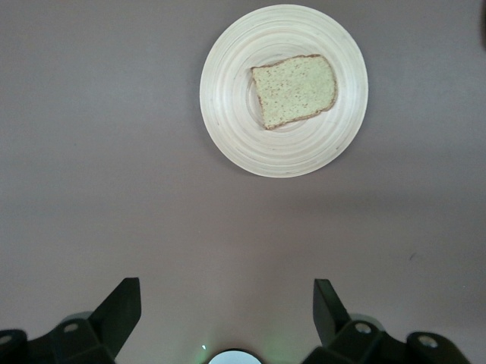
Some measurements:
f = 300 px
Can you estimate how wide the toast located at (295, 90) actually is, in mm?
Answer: About 141mm across.
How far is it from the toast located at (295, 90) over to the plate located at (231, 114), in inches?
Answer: About 4.9in, straight-line.
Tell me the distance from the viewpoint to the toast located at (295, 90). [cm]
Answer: It's about 53.7cm away.
